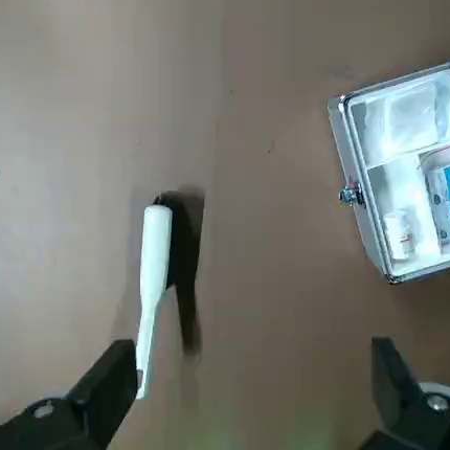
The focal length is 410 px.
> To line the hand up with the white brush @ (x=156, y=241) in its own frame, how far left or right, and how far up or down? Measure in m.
Go 0.164 m left and 0.049 m down.
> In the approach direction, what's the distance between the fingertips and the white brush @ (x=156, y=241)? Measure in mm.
That'd be 404 mm.
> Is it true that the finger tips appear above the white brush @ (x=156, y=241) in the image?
No.
